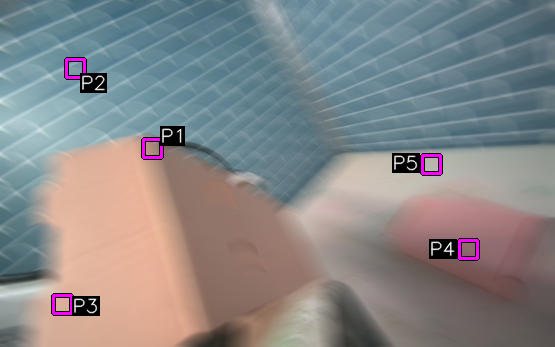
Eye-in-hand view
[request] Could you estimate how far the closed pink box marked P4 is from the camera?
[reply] approximately 27.3 cm
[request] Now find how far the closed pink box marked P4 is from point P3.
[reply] approximately 39.6 cm
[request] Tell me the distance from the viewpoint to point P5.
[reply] approximately 50.3 cm
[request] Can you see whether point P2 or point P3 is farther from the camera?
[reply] point P2
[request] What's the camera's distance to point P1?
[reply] approximately 10.8 cm
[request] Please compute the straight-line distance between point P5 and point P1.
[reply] approximately 60.2 cm
